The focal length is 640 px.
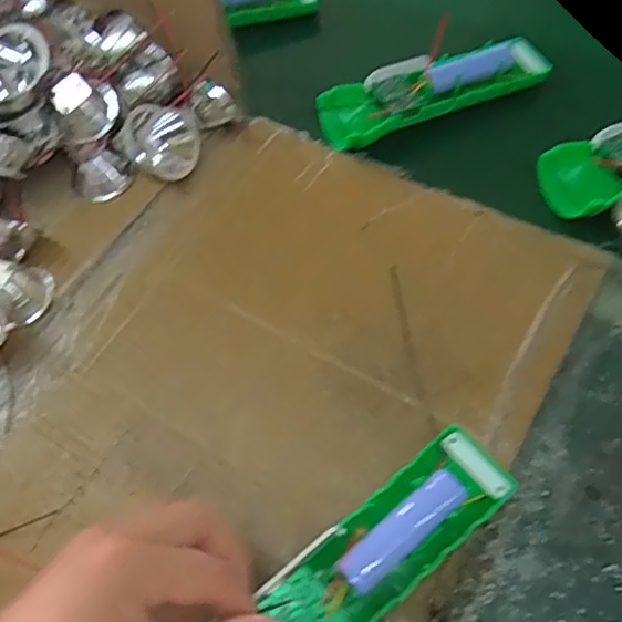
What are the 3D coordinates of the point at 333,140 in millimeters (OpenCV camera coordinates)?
(15, -117, 433)

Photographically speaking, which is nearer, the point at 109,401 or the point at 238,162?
the point at 109,401

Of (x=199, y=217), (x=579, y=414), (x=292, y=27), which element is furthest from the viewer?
(x=292, y=27)

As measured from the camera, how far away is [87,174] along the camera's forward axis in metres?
0.42

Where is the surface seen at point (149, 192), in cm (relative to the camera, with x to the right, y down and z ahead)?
(-10.5, -7.8, 41.5)

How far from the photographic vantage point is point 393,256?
1.229 feet

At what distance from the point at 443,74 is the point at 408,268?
0.452 feet

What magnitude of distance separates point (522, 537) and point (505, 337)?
102mm

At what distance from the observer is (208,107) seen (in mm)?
419

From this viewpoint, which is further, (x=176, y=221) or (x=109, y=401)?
(x=176, y=221)

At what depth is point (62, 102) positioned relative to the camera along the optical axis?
1.244 feet

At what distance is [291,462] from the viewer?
1.082 feet

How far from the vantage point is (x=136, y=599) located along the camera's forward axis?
8.95 inches

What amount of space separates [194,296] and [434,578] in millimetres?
202

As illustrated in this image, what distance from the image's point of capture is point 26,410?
0.35m

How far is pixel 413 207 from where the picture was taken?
0.39 metres

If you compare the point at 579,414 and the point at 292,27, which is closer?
the point at 579,414

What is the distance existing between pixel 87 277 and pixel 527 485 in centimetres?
27.7

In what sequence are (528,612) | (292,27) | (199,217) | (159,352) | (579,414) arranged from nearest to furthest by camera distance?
(528,612), (579,414), (159,352), (199,217), (292,27)

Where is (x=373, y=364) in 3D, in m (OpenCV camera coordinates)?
(0.034, 0.029, 0.345)

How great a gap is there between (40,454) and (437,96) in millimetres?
323

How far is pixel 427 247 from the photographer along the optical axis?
37.3 centimetres
